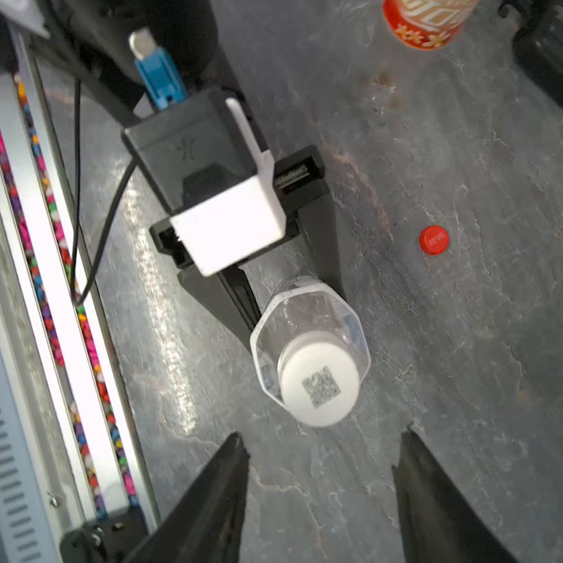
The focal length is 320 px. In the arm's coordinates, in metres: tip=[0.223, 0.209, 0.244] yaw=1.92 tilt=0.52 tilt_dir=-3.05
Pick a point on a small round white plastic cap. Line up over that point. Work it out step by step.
Small round white plastic cap: at (315, 366)
Where the gripper would land: (314, 426)
Error right in the picture ≈ 0.000 m
Error up in the picture ≈ 0.020 m
Picture right, in the arm's axes = (cos(yaw), sin(yaw)) = (cos(1.92), sin(1.92)) = (-0.342, 0.940)
Picture up, in the arm's axes = (-sin(yaw), cos(yaw)) = (-0.940, -0.342)
Move = error right · picture right + error up · picture up = 0.000 · (-0.342, 0.940) + 0.020 · (-0.940, -0.342) = (-0.019, -0.007) m
Target = tip + move = (0.223, 0.209) + (-0.019, -0.007) = (0.204, 0.202) m
Distance to move = √((-0.019)² + (-0.007)²) = 0.02025 m
Lined up to begin with (within 0.02 m)? 0.02025 ≥ 0.02, so no
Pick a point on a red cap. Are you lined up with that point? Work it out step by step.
Red cap: at (435, 237)
Where the gripper would land: (314, 426)
Error right in the picture ≈ 0.153 m
Error up in the picture ≈ 0.098 m
Picture right, in the arm's axes = (cos(yaw), sin(yaw)) = (cos(1.92), sin(1.92)) = (-0.342, 0.940)
Picture up, in the arm's axes = (-sin(yaw), cos(yaw)) = (-0.940, -0.342)
Move = error right · picture right + error up · picture up = 0.153 · (-0.342, 0.940) + 0.098 · (-0.940, -0.342) = (-0.144, 0.110) m
Target = tip + move = (0.223, 0.209) + (-0.144, 0.110) = (0.079, 0.319) m
Distance to move = √((-0.144)² + 0.110²) = 0.181 m
Lined up (within 0.02 m)? 0.181 ≥ 0.02, so no
